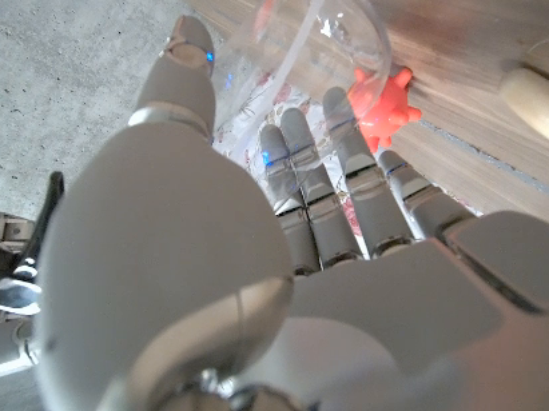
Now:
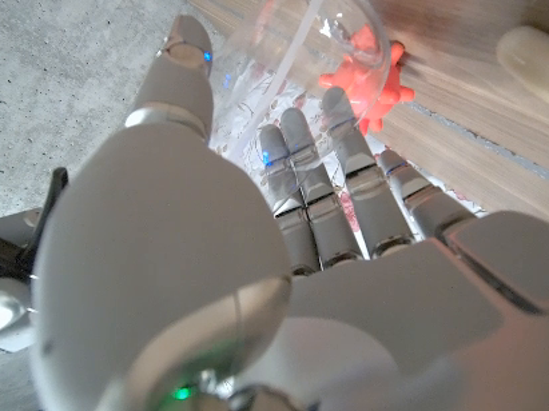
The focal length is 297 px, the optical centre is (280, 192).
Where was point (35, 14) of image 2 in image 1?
[50, 25]
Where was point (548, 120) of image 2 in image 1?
[545, 143]
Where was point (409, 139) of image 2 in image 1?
[413, 148]
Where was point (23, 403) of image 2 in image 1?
[31, 404]
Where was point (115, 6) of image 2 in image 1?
[126, 16]
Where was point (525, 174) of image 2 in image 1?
[524, 186]
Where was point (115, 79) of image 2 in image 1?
[125, 87]
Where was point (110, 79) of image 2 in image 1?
[120, 87]
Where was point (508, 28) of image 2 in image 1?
[508, 68]
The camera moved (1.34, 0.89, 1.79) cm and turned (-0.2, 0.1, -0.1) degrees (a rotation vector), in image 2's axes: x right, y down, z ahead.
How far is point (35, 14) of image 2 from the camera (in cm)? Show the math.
In image 1: (50, 25)
Lens distortion: small, but non-square pixels can throw off triangulation
Depth: about 58.4 cm
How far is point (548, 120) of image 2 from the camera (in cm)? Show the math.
In image 1: (545, 143)
Lens distortion: small, but non-square pixels can throw off triangulation
Depth: about 16.7 cm
